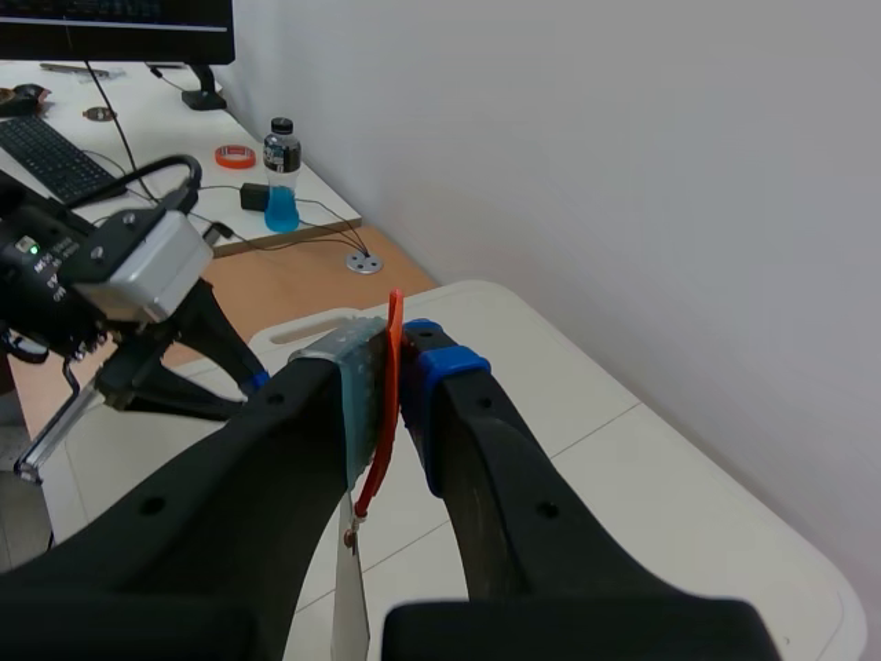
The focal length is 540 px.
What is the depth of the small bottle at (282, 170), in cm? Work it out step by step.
Actual span ≈ 22.4 cm
Opposite edges: (282, 117), (282, 232)
Span in pixels = 232 − 117 = 115 px
Depth = focal length × actual span ÷ span in pixels = 540 × 22.4 ÷ 115 = 105.2 cm
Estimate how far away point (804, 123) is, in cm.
52.7
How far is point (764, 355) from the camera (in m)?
0.63
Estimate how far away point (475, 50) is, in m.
0.82
